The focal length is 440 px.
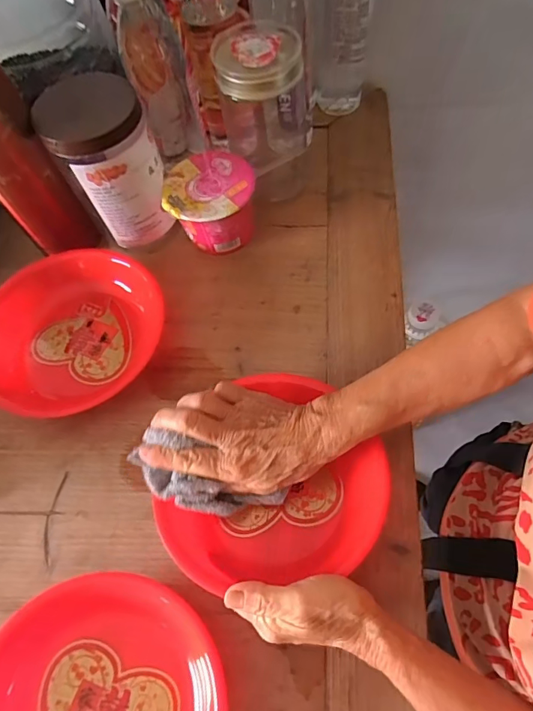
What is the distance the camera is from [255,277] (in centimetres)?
50.6

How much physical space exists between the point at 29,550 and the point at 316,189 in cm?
48.8

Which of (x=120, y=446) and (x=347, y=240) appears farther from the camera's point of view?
(x=347, y=240)

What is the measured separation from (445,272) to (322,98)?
1.768 feet

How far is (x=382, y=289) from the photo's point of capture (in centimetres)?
48.4

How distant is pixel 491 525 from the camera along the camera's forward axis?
1.174 ft

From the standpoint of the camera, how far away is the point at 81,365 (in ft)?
1.563

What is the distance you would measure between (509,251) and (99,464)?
2.967 ft

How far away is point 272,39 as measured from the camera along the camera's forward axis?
0.434m

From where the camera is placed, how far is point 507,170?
31.95 inches

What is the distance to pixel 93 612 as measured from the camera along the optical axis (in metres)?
0.352

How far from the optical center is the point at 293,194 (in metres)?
0.554

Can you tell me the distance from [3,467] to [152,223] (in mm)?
291

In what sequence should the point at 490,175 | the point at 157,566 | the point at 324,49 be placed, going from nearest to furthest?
the point at 157,566 < the point at 324,49 < the point at 490,175

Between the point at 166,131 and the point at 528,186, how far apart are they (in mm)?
669

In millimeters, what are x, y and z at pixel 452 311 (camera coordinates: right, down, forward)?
(465, -105, 1078)

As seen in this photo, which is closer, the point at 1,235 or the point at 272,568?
the point at 272,568

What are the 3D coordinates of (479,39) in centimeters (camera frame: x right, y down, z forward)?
(28.3, -41.1, 59.1)

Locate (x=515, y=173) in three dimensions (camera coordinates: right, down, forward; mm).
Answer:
(465, -333, 815)

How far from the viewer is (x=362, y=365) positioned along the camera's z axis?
0.441 m

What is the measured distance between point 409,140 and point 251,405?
0.599 metres

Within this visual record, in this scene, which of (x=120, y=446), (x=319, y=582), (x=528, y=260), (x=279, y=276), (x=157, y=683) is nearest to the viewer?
(x=319, y=582)
